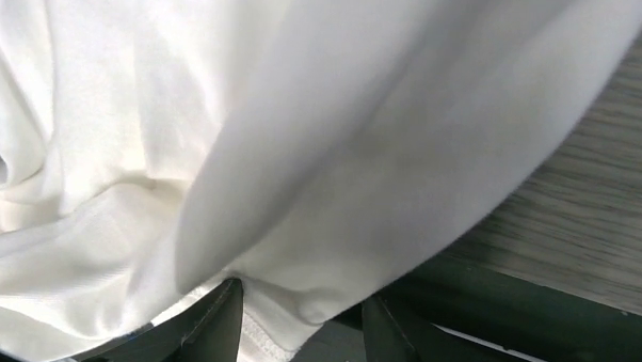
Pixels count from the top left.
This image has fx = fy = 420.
**Is 0.04 m more than the distance from the fingertips to the white cloth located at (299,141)?**
No.

